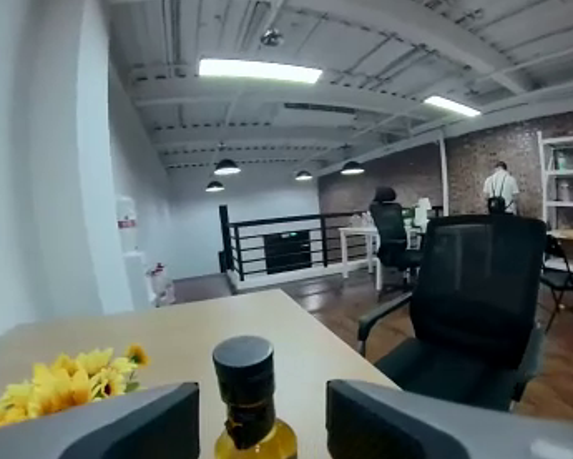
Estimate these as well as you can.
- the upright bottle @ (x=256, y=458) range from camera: 0.4 ft
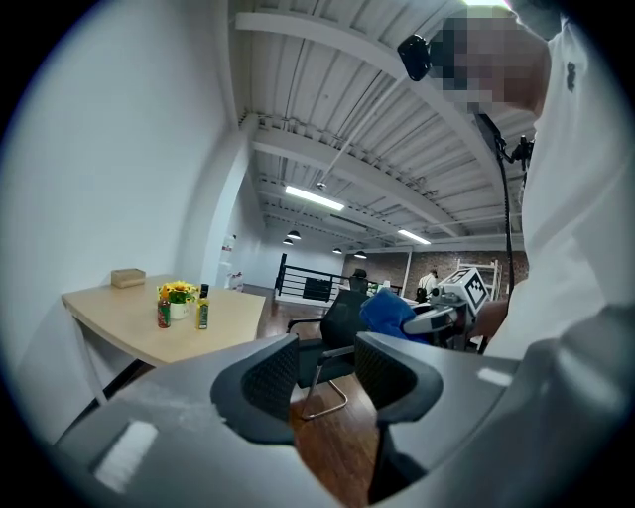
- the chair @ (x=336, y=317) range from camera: 4.3 ft
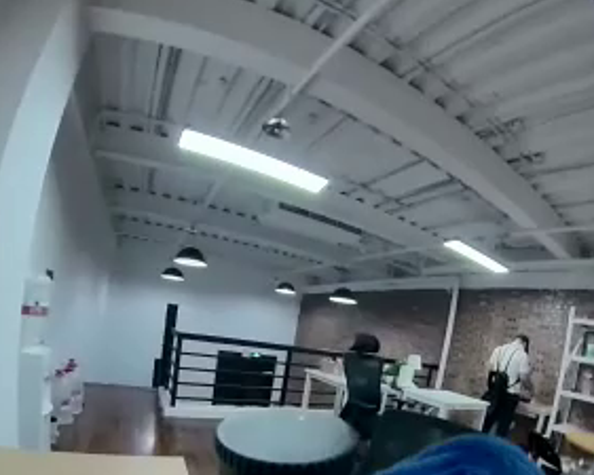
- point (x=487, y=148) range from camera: 8.5 ft
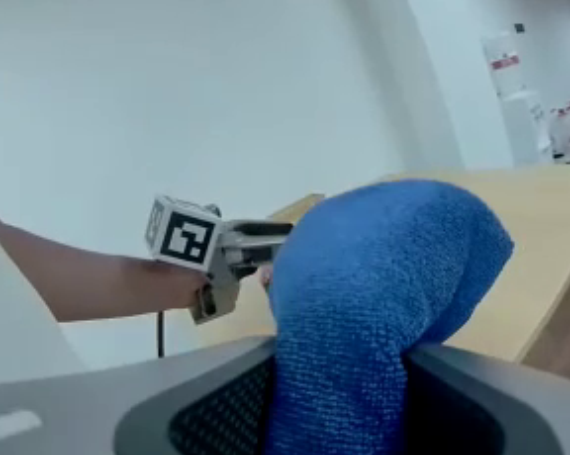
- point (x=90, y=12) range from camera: 2.9 ft
